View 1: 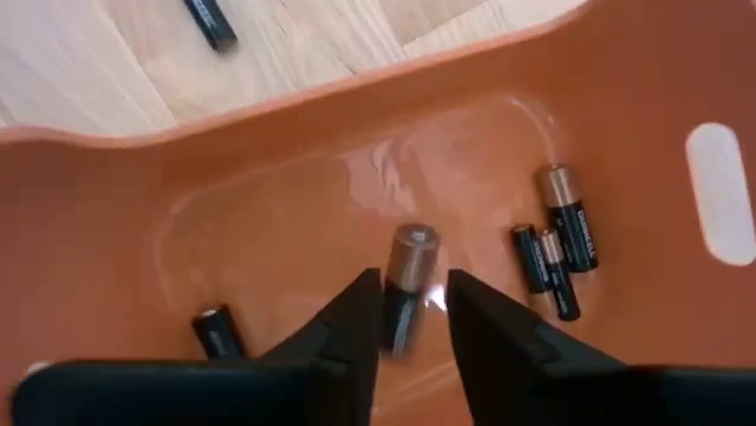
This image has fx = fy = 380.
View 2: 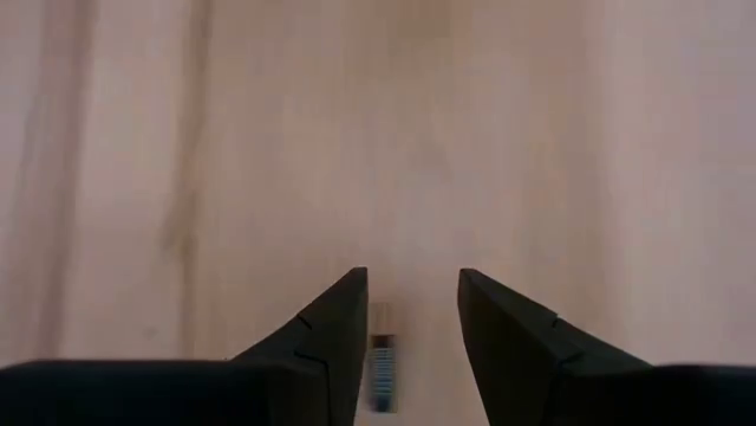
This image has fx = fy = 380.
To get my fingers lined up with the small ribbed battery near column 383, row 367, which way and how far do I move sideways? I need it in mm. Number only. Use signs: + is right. -9
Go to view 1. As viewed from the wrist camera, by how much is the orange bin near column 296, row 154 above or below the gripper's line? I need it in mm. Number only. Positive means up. 24
